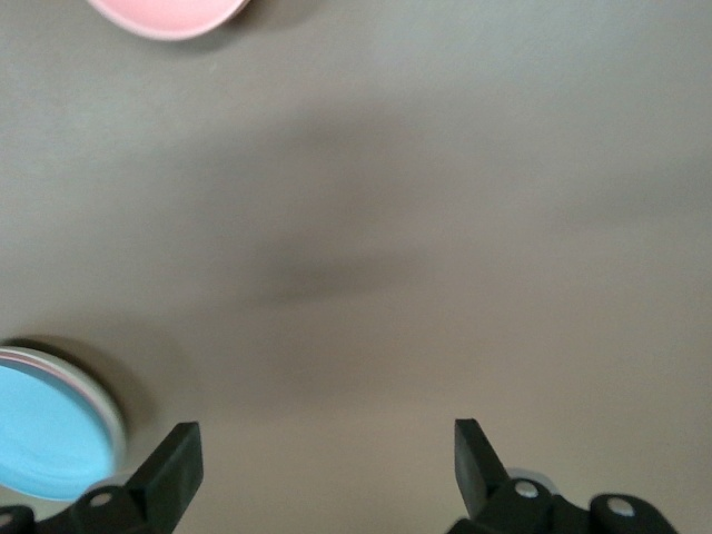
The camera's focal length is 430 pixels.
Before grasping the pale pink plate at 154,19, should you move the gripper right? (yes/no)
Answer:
no
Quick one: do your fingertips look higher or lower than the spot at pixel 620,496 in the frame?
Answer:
higher
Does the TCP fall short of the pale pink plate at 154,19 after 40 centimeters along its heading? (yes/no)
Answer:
no
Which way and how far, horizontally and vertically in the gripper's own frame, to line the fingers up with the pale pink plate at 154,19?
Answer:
12.7 centimeters left, 21.3 centimeters up
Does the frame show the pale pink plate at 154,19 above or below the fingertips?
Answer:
above
